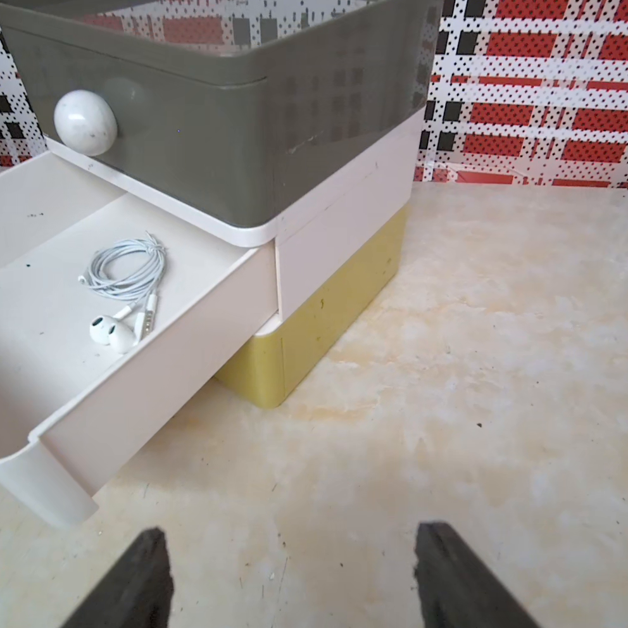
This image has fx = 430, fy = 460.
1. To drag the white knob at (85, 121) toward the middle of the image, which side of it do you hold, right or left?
Right.
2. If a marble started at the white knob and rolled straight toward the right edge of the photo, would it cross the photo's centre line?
Yes.
